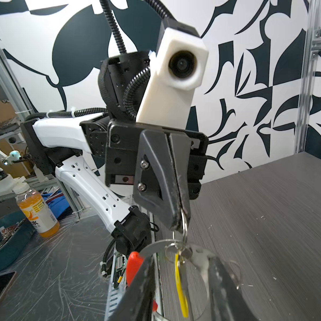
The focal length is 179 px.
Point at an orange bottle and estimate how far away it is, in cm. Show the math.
Pixel: (38, 212)
Opposite edges: (18, 183), (52, 235)
Span in pixels = √((52 - 18)² + (235 - 183)²) = 62 px
Actual span ≈ 20.5 cm
Distance = focal length × actual span / span in pixels = 179 × 20.5 / 62 = 59.2 cm
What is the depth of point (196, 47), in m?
0.12
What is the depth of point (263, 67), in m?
0.69
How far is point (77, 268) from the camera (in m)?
0.52
